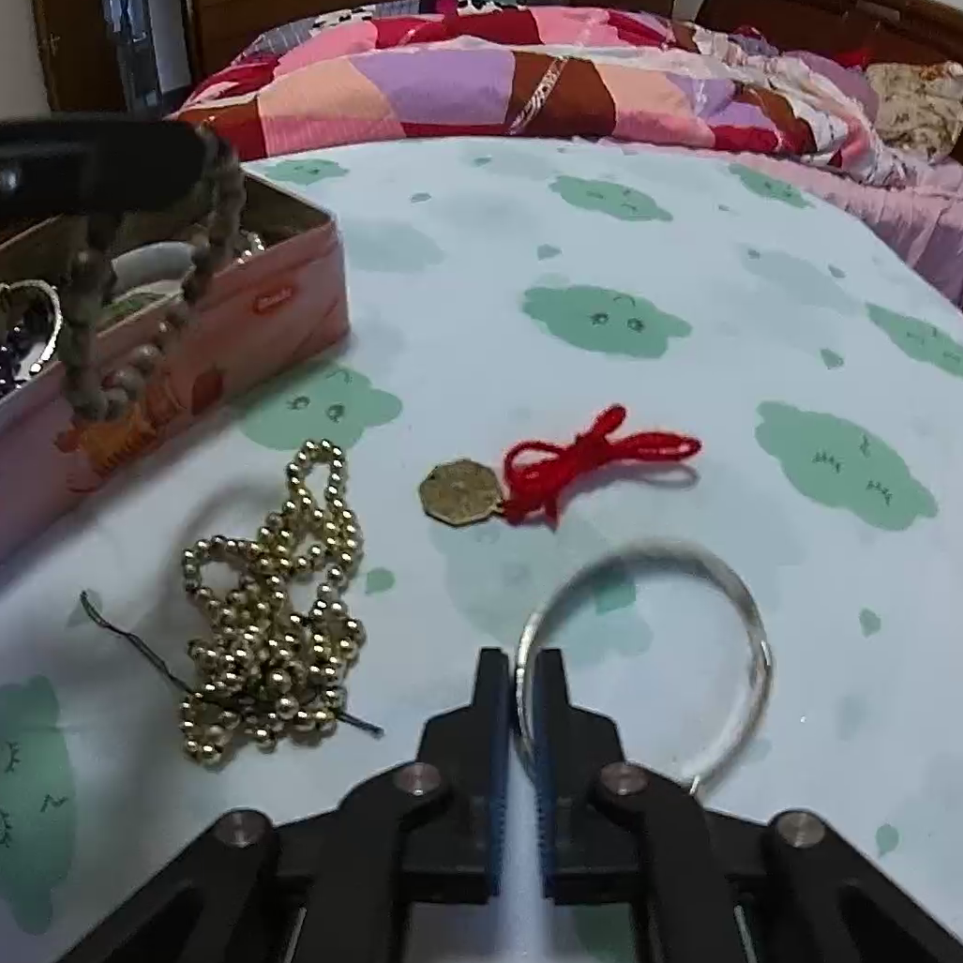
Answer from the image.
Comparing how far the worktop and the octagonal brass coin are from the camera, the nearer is the octagonal brass coin.
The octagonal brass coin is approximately two centimetres in width.
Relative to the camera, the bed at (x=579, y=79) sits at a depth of seventy-five centimetres.
